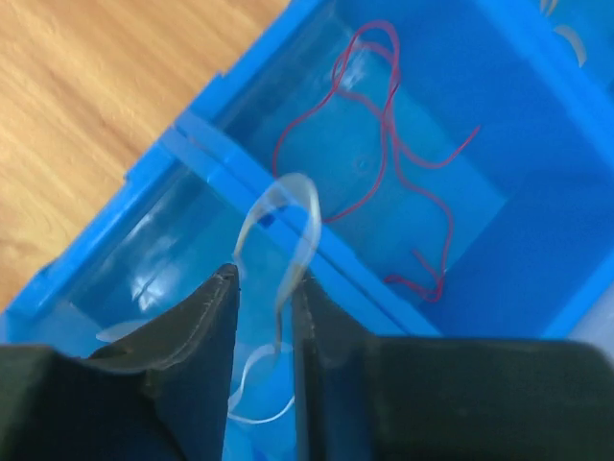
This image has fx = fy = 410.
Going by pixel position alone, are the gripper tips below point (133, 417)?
no

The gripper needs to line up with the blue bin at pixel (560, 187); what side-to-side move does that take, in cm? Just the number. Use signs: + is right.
+19.3

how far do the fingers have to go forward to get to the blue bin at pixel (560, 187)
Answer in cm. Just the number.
11.1

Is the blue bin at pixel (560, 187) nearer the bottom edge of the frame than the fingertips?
no

